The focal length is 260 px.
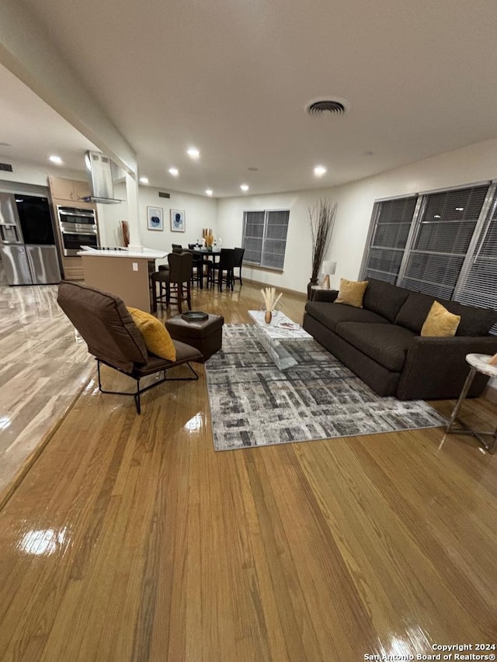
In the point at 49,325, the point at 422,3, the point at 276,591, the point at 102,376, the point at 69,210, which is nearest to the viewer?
the point at 276,591

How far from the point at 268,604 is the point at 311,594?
0.62ft

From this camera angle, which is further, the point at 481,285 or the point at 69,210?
the point at 69,210

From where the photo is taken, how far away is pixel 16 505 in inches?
52.7

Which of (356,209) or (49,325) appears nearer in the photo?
(49,325)

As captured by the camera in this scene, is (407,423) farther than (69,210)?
No

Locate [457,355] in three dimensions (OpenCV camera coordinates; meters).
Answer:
(1.88, 0.22, 2.32)

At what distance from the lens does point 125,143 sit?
3.70 m

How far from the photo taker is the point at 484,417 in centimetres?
233

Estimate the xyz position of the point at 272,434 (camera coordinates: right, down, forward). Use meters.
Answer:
(0.18, 0.77, 1.92)

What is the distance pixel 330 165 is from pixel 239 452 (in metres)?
4.37

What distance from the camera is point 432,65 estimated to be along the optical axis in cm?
172

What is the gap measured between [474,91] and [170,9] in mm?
2223

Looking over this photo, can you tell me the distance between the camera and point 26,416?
1943 mm

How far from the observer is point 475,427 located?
7.21 feet

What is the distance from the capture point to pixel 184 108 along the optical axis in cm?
258

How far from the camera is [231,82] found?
2.09 meters

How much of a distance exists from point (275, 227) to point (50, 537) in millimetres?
7392

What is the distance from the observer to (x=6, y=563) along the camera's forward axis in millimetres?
1104

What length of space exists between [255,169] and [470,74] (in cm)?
351

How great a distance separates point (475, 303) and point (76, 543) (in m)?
4.10

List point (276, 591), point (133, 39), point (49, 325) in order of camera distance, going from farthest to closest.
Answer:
point (49, 325), point (133, 39), point (276, 591)

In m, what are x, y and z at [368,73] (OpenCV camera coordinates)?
(0.86, -1.84, 1.84)
